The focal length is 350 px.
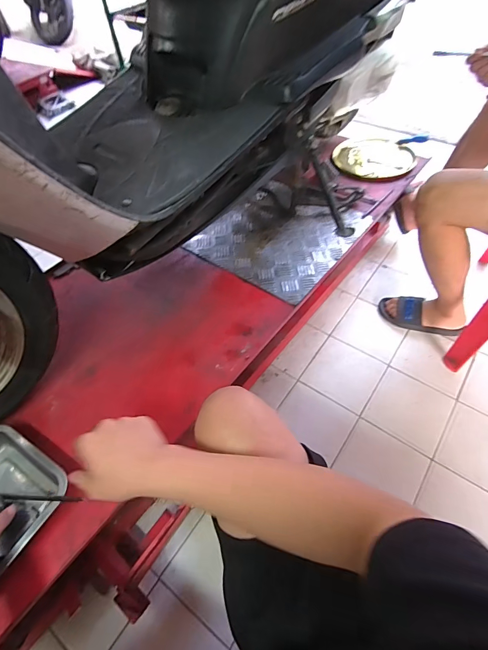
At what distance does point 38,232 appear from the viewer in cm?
43.9

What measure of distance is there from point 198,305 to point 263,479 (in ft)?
1.699

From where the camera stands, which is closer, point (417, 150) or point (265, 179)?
point (265, 179)

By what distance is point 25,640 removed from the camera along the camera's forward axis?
698mm

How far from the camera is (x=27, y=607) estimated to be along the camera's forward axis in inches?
19.86

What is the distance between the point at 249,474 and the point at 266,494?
0.026m

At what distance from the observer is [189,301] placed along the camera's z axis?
2.768 feet

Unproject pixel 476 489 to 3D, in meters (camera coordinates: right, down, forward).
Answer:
(0.547, 0.388, 0.834)

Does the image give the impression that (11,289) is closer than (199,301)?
Yes

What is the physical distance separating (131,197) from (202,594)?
2.661ft

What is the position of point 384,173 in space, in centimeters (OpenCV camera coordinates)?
(42.9, -46.3, 108.5)

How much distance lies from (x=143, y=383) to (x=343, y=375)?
59.1cm

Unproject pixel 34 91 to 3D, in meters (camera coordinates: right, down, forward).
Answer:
(-1.325, -1.480, 2.247)

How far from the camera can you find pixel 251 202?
1063mm

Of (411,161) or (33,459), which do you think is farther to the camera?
(411,161)

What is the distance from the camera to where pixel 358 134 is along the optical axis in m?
1.222

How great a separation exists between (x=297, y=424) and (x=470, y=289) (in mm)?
854

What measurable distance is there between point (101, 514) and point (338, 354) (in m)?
0.767

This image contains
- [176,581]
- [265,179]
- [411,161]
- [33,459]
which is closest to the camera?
[33,459]

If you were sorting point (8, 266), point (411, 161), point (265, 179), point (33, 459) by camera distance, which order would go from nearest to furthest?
point (8, 266)
point (33, 459)
point (265, 179)
point (411, 161)

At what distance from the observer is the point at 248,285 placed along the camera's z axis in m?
0.859

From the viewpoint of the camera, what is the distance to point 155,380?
0.729 m

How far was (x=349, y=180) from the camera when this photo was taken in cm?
108.9
